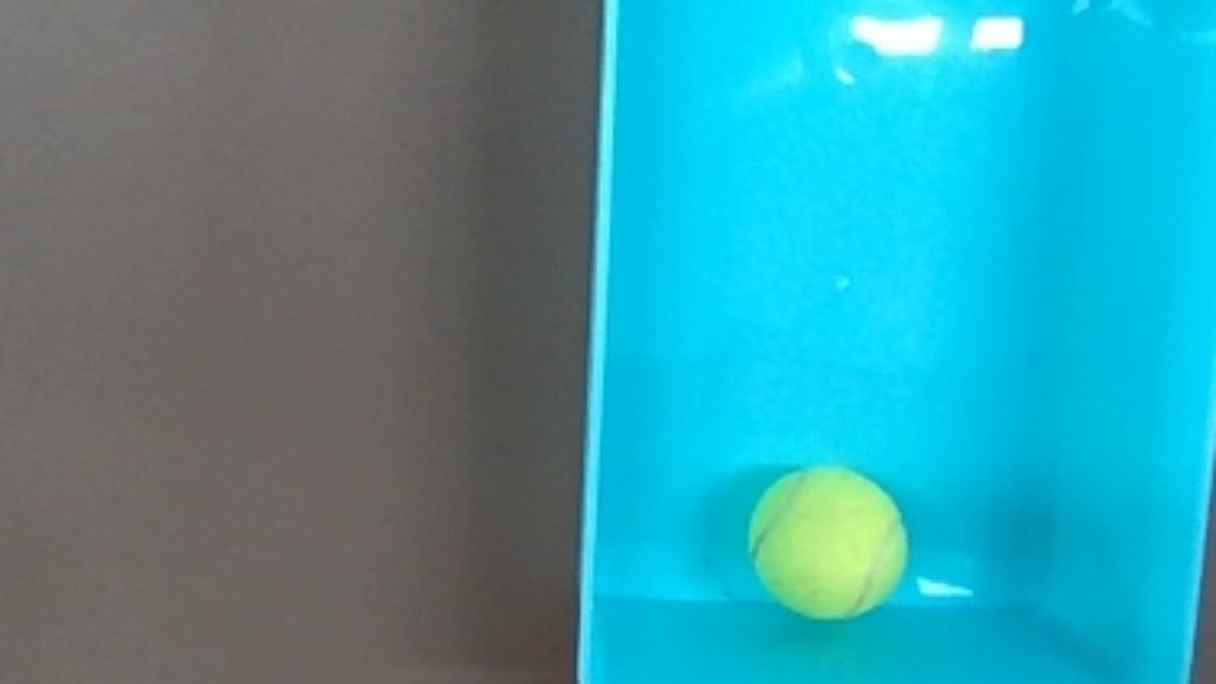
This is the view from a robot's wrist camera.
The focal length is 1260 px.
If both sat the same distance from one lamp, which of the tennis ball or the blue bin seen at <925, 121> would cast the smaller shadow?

the tennis ball

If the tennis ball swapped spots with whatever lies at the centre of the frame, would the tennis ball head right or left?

left

